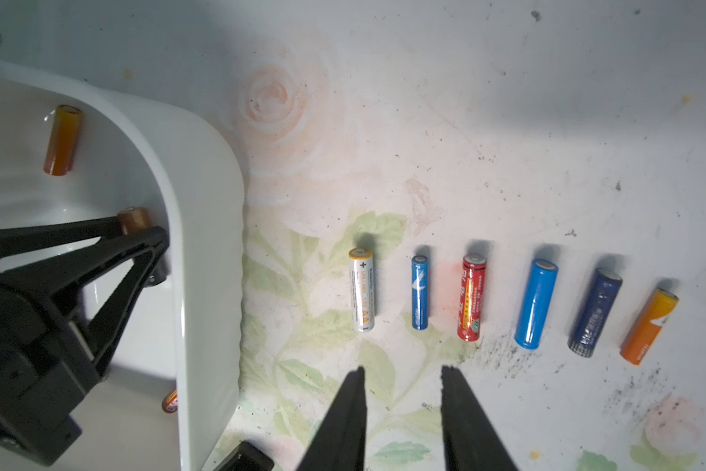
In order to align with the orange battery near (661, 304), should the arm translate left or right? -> Horizontally, the orange battery near (661, 304) is offset from the gripper to the right.
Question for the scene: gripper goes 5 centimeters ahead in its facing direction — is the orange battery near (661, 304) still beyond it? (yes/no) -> Yes.
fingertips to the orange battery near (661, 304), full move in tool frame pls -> The fingertips will meet the orange battery near (661, 304) after a gripper-frame move of 14.4 centimeters right, 3.2 centimeters down and 6.6 centimeters forward.
